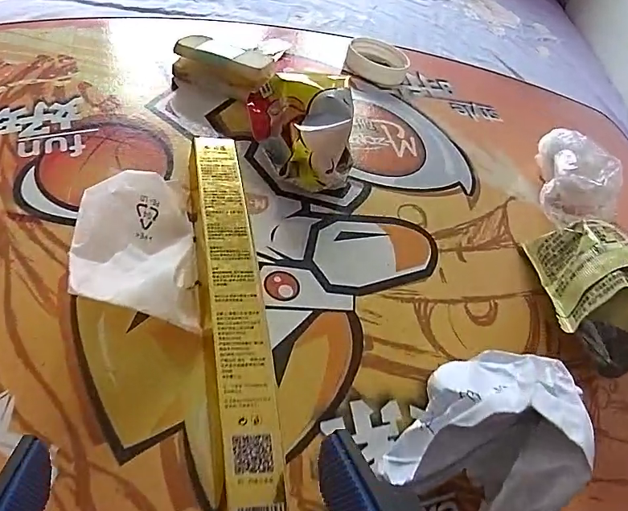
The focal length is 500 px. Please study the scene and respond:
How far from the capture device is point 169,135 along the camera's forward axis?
0.706 ft

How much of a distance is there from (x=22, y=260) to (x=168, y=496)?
101 millimetres

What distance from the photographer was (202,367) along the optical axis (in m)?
0.153

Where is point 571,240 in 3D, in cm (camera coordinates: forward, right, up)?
(20.8, 12.1, 1.0)

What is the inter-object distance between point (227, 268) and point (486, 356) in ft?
0.317

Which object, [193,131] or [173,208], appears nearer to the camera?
[173,208]

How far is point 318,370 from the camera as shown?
0.539 feet

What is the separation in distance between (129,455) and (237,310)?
0.057m

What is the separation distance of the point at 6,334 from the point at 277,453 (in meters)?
0.098

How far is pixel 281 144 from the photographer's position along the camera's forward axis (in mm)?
207

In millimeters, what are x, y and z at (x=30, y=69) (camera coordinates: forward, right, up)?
(227, -149, 109)

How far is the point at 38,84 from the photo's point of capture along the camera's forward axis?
8.67 inches

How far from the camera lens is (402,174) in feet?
0.785

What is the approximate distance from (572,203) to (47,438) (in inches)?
9.88

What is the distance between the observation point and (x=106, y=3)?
0.738 meters

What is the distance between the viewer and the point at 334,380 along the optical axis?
16.4 cm

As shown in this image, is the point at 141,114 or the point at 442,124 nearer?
the point at 141,114

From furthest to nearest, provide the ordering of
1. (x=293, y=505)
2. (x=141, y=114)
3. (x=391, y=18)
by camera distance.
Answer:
(x=391, y=18) → (x=141, y=114) → (x=293, y=505)

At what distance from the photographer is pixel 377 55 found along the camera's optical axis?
11.85 inches

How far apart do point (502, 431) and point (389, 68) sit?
8.75 inches

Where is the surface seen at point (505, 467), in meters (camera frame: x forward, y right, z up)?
(0.135, 0.062, -0.061)

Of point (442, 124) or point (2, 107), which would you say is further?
point (442, 124)

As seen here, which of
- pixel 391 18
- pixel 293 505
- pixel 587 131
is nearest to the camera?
pixel 293 505
